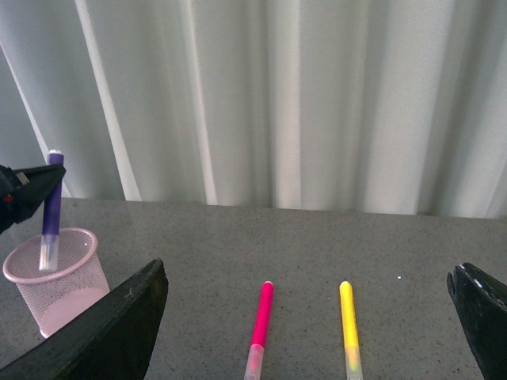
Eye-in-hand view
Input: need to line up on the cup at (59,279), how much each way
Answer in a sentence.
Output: Shift 20.3 cm to the left and 16.5 cm down.
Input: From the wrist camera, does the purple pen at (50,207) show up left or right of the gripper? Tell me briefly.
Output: From what I can see, left.
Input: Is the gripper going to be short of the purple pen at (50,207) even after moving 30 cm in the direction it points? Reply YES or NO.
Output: NO
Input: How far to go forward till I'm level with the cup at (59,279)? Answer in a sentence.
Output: That'd be 16.9 cm.
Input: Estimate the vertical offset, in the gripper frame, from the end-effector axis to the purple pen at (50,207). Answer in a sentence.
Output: In the gripper frame, the vertical correction needed to align with the purple pen at (50,207) is 12.9 cm down.
